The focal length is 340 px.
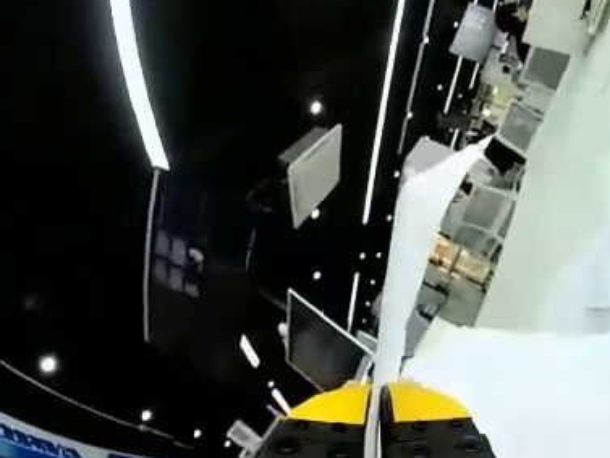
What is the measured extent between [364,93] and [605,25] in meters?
3.932

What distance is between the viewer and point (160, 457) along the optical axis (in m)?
3.052

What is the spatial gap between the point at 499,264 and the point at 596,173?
41.8 centimetres

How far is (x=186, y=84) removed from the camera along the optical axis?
7.430ft

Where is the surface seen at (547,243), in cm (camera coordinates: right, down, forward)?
(29.0, 1.8, 33.7)

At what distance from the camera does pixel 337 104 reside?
12.253ft

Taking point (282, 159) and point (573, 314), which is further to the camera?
point (282, 159)

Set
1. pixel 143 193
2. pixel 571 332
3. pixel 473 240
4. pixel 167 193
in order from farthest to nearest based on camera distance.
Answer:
pixel 473 240 > pixel 143 193 > pixel 167 193 > pixel 571 332

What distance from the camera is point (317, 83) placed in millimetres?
3329

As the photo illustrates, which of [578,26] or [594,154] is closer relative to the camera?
[594,154]

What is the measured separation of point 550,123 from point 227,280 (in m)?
0.931

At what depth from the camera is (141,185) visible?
2353mm

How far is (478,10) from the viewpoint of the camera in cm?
239.6

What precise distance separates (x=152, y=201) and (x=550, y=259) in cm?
88.4

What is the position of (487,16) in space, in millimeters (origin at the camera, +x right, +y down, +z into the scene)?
(1573, -2002, 2369)

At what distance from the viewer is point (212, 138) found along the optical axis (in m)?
2.717

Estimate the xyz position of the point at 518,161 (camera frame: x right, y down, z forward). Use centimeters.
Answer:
(173.2, -57.8, 237.0)

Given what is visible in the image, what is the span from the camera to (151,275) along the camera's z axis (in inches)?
36.60

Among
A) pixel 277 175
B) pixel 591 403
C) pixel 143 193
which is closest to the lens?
pixel 591 403

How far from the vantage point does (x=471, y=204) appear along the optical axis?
2671mm

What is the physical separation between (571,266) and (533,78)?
6.886ft

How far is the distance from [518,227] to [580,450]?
57.9 centimetres

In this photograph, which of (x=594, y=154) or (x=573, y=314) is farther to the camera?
(x=594, y=154)
